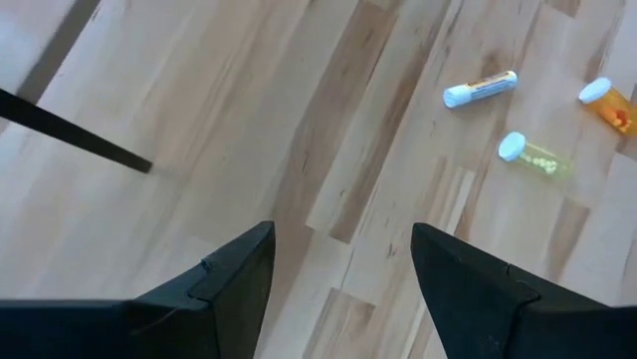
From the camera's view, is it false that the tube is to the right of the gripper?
no

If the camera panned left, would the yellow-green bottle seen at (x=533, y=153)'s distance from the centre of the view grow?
yes

